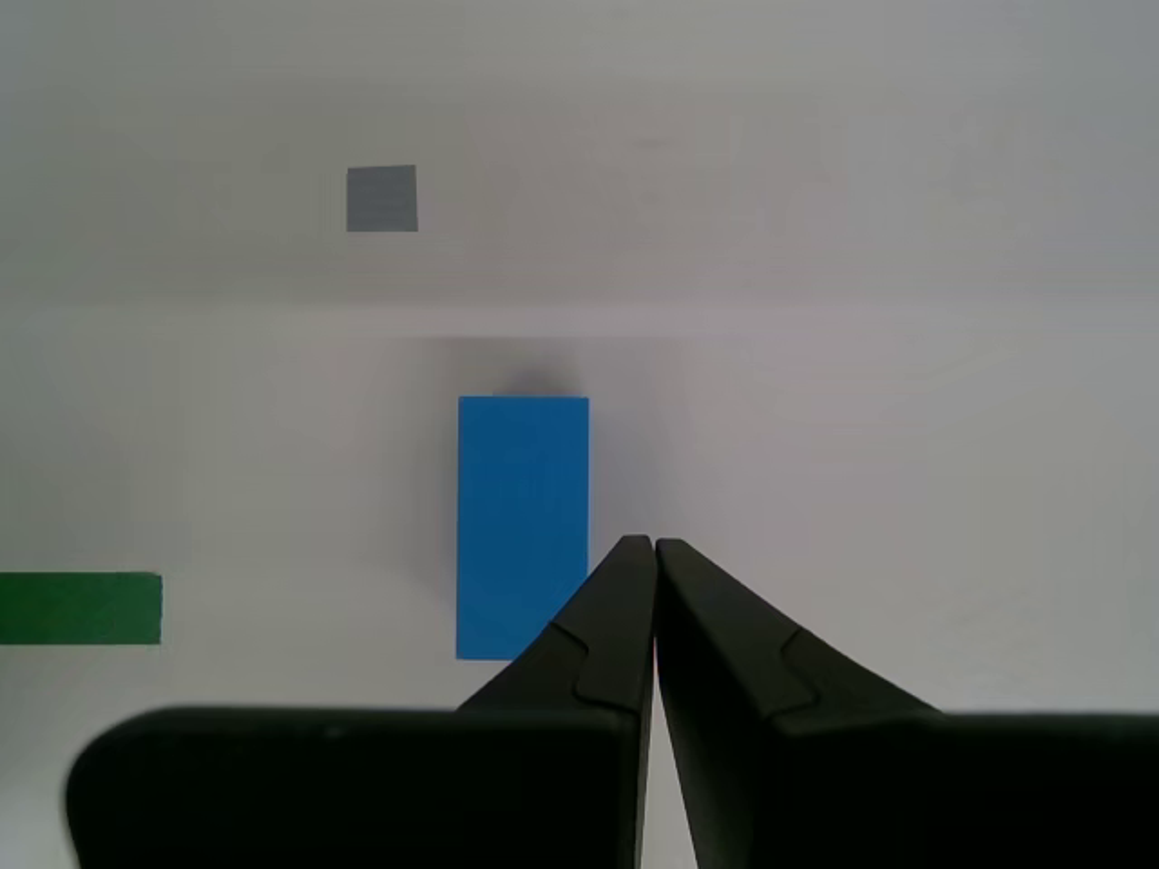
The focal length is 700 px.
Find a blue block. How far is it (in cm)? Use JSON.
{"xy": [520, 444], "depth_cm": 21.3}
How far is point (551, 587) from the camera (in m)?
0.211
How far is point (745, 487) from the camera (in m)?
0.252
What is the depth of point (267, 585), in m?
0.250
